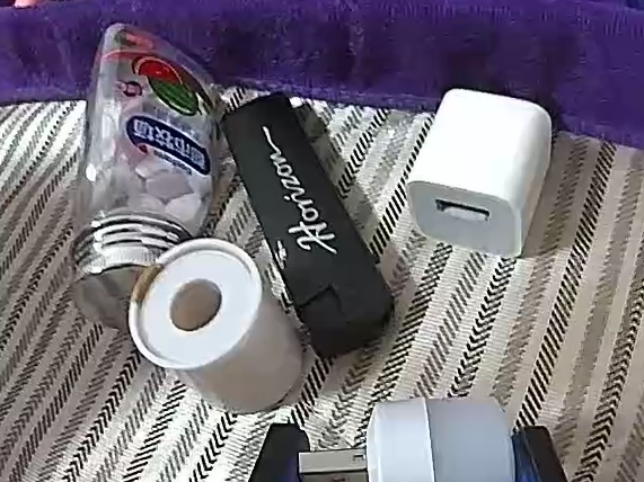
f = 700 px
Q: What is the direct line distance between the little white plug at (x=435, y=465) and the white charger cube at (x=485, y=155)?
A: The distance is about 7.3 centimetres.
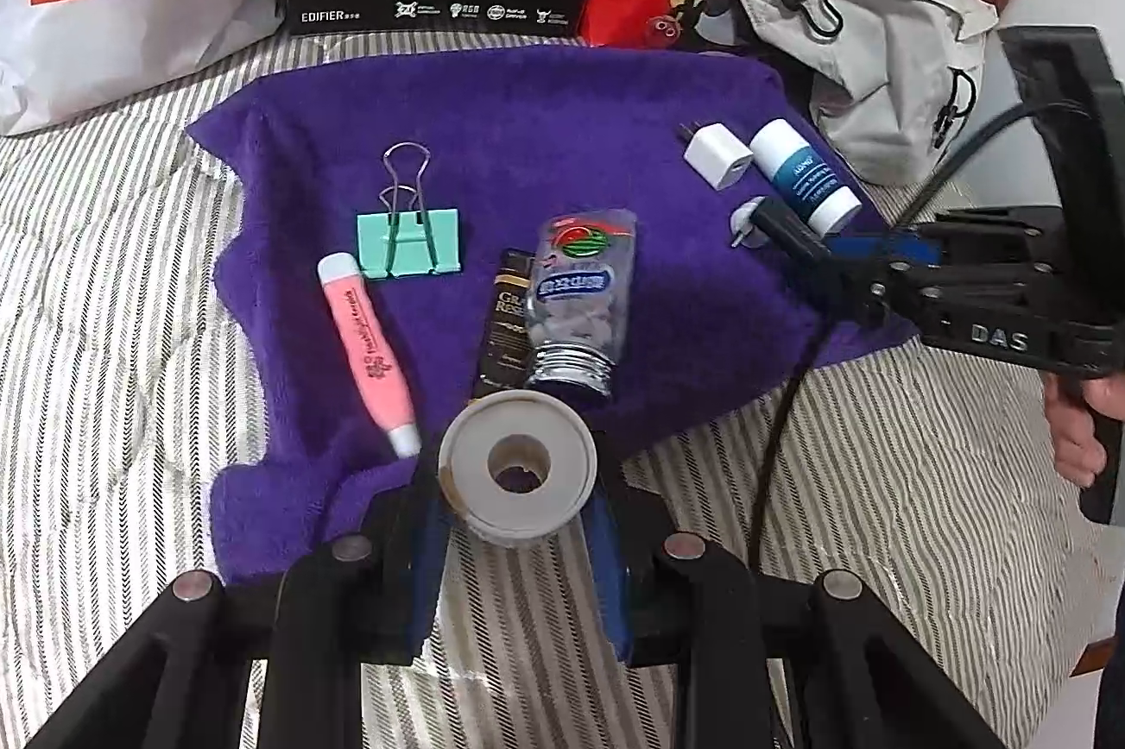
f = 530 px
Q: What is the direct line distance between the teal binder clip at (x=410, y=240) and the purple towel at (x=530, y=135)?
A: The distance is about 11.1 centimetres.
